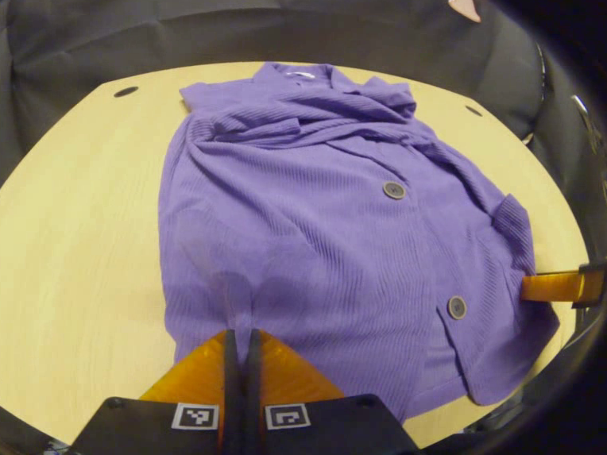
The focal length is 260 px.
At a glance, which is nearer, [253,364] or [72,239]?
[253,364]

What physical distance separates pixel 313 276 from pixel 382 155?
181 mm

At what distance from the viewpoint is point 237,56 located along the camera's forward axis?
0.50 meters

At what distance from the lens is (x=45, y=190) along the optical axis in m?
0.19

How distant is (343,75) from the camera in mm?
414

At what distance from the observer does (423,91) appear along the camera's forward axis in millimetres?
524

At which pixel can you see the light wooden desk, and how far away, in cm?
(68, 240), 16.3 cm

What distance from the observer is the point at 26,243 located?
146mm

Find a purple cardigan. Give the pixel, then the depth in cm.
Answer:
[322, 233], 19.0 cm

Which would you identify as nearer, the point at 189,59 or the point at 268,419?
the point at 268,419

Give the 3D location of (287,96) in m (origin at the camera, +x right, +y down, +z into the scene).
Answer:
(-0.010, -0.175, 0.264)

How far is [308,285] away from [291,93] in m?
0.25

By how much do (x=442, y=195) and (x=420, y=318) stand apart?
0.15 meters

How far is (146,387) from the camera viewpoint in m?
0.11

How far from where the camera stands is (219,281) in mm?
155

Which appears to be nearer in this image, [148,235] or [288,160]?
[148,235]

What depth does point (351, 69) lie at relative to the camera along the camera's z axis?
0.55 metres

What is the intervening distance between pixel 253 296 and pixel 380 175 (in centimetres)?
17.9

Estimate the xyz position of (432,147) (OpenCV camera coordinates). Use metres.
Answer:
(0.171, -0.113, 0.281)
